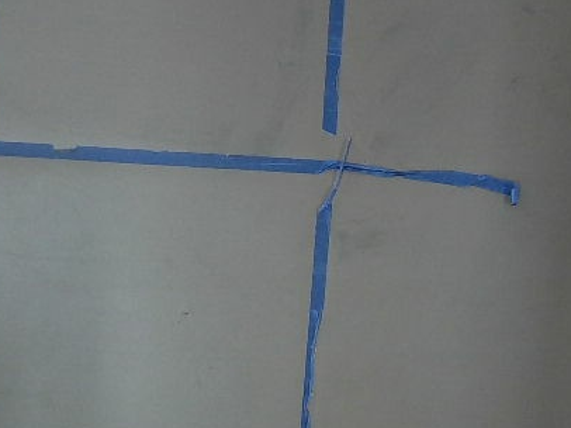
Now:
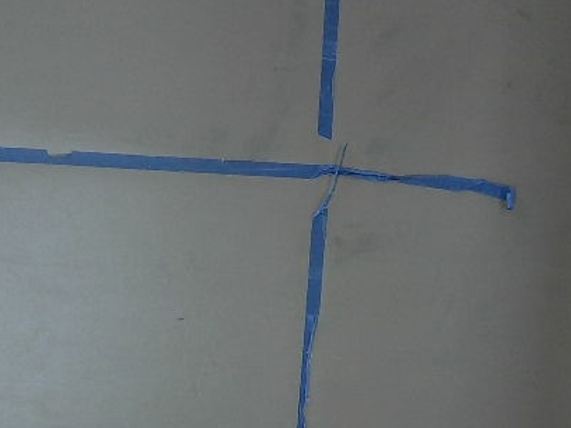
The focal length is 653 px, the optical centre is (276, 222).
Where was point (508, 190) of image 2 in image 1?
[512, 186]
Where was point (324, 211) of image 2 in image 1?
[328, 207]
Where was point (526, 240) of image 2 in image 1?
[530, 235]
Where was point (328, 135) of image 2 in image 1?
[333, 131]
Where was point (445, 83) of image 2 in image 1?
[449, 79]
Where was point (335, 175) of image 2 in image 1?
[340, 170]
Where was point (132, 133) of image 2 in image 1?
[138, 128]
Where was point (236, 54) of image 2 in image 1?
[242, 49]
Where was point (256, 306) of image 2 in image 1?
[261, 300]
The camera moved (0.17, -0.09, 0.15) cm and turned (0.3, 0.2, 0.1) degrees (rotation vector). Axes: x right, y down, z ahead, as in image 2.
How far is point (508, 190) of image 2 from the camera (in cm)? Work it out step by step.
Match in image 1: (512, 186)
Lens distortion: small
Corrected for the turn = (512, 186) rotated by (-0.3, -0.2, -0.1) degrees = (509, 189)
Parallax in x = 509 − 508 = 1 px, too small to triangulate
Depth ≈ 45.4 cm
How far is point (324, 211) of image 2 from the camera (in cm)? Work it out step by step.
Match in image 1: (328, 207)
Lens distortion: small
Corrected for the turn = (328, 207) rotated by (-0.3, -0.2, -0.1) degrees = (326, 210)
Parallax in x = 326 − 324 = 2 px, too small to triangulate
Depth ≈ 45.5 cm
